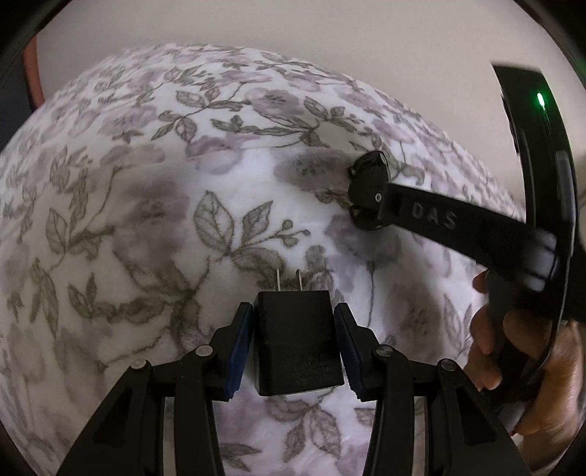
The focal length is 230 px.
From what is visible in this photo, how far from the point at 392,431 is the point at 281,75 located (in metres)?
0.359

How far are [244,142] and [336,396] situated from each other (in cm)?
20.1

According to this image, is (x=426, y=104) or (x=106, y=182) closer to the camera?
(x=106, y=182)

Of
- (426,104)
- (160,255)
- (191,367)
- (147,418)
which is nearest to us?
(147,418)

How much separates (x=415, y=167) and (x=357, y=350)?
0.710 feet

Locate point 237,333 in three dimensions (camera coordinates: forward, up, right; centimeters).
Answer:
(9.0, -3.5, -2.3)

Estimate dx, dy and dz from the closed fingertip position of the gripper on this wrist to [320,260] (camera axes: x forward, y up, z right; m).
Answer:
(0.016, 0.029, 0.019)

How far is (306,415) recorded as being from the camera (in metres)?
0.105

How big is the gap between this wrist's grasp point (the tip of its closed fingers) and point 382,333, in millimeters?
65

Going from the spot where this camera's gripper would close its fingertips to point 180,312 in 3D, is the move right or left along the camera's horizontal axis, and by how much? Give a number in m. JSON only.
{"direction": "left", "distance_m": 0.063}

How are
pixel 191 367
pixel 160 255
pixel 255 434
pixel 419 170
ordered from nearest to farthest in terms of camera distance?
pixel 191 367 → pixel 255 434 → pixel 160 255 → pixel 419 170

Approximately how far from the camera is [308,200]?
0.163 metres

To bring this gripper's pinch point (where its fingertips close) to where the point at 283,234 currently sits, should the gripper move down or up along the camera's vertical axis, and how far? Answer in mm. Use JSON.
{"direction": "up", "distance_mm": 46}

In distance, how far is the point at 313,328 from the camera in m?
0.106

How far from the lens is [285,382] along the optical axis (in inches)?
3.63

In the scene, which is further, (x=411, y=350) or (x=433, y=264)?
(x=433, y=264)

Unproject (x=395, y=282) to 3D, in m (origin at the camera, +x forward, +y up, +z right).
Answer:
(0.154, -0.023, 0.077)

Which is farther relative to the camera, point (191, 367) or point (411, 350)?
point (411, 350)

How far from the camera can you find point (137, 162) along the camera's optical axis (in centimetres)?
14.2

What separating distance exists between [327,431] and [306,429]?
0.56 inches

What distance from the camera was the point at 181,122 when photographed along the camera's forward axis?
0.170m

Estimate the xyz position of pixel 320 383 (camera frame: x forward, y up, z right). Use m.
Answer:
(0.094, -0.063, 0.013)

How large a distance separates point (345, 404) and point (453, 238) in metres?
0.111

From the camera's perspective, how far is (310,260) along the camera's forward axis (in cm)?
14.5

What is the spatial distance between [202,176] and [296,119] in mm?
121

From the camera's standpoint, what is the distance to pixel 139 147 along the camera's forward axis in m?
0.148

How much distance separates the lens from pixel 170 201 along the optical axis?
5.32 inches
